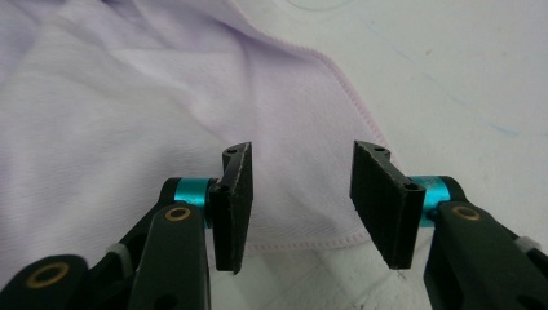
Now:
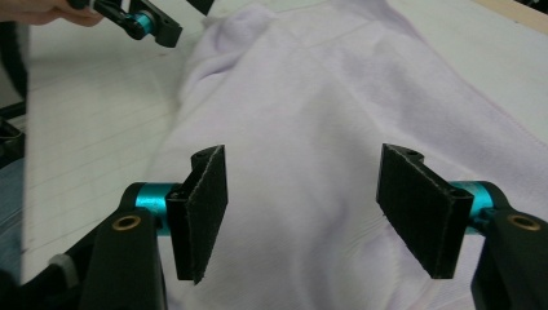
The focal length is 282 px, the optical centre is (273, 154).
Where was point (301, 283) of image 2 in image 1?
hidden
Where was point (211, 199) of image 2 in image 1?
on the gripper
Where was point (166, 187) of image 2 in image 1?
on the gripper
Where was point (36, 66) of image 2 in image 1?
out of view
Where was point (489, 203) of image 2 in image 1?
on the gripper
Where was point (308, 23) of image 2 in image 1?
out of view
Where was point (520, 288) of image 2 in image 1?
on the gripper
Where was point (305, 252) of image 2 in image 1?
[188, 147]
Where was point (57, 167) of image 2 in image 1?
out of view
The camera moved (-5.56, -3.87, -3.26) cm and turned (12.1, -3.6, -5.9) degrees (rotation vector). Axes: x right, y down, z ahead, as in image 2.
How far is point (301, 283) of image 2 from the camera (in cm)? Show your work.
Same point in image 1: hidden, so can't triangulate
Depth by eye: about 16.7 cm
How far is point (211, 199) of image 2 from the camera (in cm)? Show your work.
Same point in image 1: it moves with the camera, so can't triangulate
Depth by eye: about 8.5 cm
